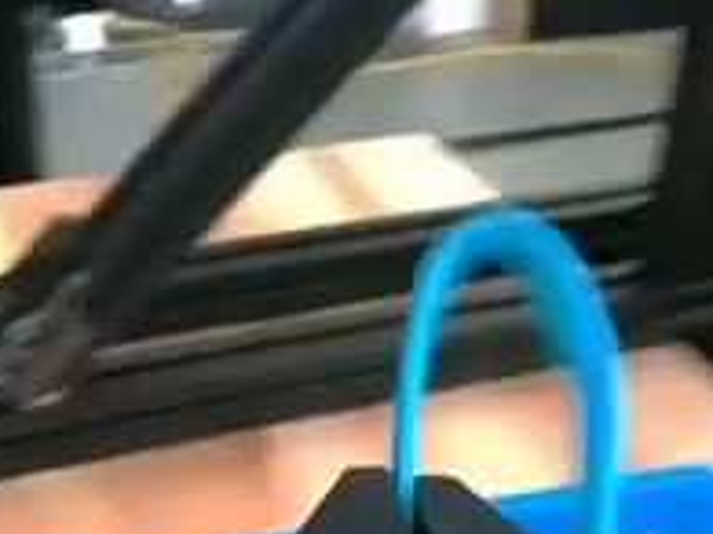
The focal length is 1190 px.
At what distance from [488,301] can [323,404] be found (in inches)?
2.48

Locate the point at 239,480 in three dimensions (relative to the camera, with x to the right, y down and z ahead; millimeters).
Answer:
(-31, 55, 304)

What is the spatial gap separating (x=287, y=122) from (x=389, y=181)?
19.2 centimetres

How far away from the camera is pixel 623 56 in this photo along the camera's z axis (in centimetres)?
313.0

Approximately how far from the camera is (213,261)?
0.363 meters

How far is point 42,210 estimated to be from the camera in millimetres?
442

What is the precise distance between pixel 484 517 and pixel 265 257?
274 millimetres

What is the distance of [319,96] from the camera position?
0.276m

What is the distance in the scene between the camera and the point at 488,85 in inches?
113.42

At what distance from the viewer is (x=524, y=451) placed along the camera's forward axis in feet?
1.048

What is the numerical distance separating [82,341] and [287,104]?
0.248 feet

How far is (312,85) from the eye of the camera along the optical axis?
0.901ft

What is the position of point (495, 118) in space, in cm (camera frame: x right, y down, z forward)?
(30.6, -33.1, 271.0)

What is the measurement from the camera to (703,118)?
13.57 inches

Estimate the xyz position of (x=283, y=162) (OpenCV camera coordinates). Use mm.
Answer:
(-30, -41, 476)

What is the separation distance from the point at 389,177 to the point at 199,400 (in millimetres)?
177

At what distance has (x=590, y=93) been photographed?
2.887 meters

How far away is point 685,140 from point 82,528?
0.661 feet
